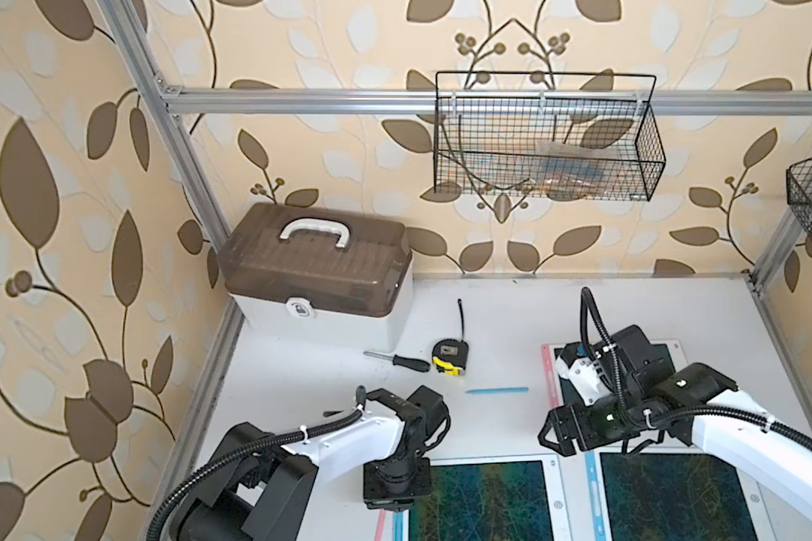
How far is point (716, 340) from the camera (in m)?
1.112
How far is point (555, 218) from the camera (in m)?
1.140
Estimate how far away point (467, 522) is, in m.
0.886
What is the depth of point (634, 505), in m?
0.900
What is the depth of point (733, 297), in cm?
120.8
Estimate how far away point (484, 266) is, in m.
1.249
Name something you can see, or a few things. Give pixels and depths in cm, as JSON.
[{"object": "brown lid white toolbox", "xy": [342, 279], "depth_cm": 94.5}, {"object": "yellow black tape measure", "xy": [450, 357], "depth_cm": 106.7}]
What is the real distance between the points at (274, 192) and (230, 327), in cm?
32.3
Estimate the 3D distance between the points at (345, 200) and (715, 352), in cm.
80.7
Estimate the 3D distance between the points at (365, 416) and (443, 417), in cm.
19.8
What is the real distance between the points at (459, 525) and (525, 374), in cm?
32.3
